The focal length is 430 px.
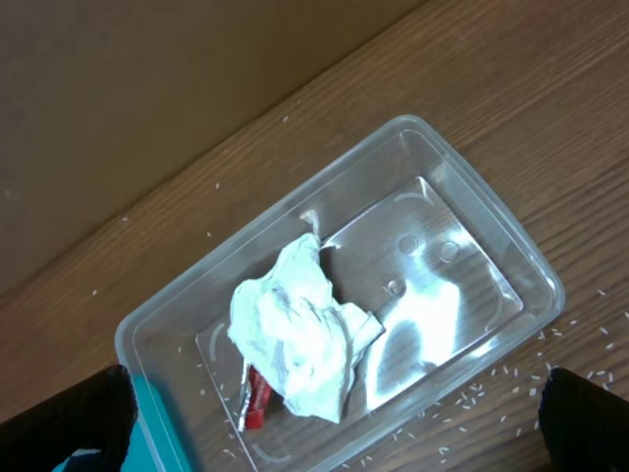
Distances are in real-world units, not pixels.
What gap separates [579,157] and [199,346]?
1.354 ft

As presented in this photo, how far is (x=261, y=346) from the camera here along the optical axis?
15.33 inches

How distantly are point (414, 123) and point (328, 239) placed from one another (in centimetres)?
15.0

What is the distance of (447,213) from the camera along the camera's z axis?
397 millimetres

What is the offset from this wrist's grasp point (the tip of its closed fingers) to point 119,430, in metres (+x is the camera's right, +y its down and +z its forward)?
(-0.046, 0.007, -0.003)

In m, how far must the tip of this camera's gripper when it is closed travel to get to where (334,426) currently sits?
0.323

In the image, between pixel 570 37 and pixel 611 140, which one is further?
pixel 570 37

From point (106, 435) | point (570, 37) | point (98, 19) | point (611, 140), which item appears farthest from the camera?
point (570, 37)

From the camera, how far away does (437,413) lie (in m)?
0.360

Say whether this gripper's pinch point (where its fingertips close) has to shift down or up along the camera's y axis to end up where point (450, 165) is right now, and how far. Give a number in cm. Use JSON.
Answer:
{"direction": "up", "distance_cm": 8.8}

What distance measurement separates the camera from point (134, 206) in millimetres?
531

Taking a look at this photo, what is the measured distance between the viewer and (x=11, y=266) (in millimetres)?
525

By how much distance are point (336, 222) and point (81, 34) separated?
26.0cm

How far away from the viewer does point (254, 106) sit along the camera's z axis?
1.584 ft

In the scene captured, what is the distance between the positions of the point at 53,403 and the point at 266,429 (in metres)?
0.365

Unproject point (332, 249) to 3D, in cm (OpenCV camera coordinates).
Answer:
(1.8, 1.4, 42.8)

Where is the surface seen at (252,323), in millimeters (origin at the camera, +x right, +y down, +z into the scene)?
(-56, 80, 394)

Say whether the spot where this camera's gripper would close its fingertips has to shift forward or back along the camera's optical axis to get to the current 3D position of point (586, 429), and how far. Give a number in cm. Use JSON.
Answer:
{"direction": "back", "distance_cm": 1.9}

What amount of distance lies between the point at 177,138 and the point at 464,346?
1.184 ft

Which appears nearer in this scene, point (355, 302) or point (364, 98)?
point (355, 302)

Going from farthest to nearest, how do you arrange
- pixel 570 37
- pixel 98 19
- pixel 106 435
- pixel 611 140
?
pixel 570 37
pixel 611 140
pixel 98 19
pixel 106 435

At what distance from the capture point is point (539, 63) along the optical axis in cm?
40.2

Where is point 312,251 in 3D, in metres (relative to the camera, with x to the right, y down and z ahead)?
(-0.001, 0.014, 0.393)

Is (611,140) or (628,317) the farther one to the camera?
(611,140)

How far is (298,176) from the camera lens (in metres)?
0.464

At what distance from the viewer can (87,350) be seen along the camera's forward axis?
50.2 centimetres

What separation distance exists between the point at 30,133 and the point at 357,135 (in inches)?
11.93
